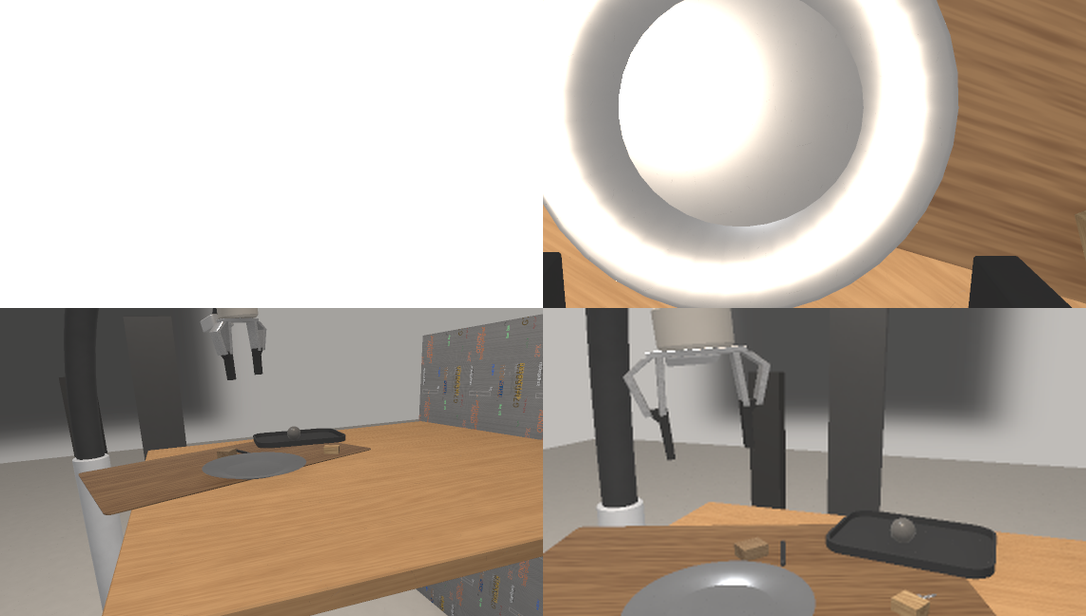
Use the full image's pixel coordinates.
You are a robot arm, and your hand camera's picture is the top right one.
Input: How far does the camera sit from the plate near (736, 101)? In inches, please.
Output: 11.8 in
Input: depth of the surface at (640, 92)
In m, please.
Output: 0.290 m
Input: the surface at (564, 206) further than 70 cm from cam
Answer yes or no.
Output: no
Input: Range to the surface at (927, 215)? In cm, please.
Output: 34.1 cm
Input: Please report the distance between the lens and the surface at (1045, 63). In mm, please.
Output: 328 mm
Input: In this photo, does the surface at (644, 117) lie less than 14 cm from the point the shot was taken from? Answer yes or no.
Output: no
